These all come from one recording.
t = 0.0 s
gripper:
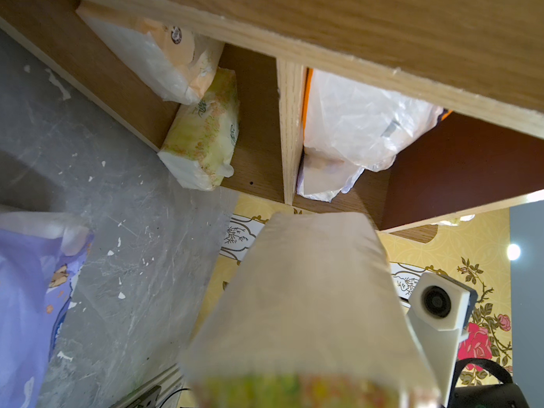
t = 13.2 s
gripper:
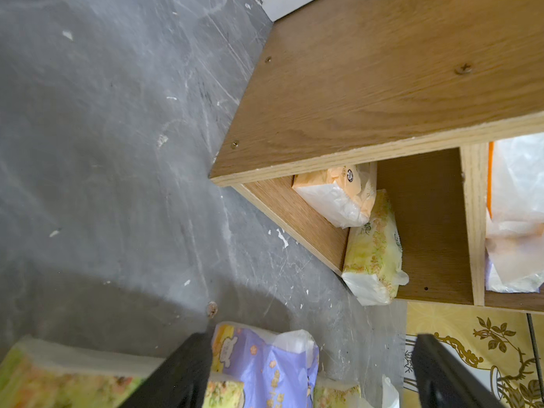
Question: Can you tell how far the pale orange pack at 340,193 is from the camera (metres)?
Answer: 0.234

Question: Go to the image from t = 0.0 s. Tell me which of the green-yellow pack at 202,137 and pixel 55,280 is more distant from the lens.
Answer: green-yellow pack at 202,137

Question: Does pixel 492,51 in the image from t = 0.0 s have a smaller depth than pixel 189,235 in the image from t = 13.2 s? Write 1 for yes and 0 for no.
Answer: 1

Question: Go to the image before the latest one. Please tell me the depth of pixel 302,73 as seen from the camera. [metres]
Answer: 0.108

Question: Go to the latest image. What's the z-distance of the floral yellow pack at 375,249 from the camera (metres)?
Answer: 0.301

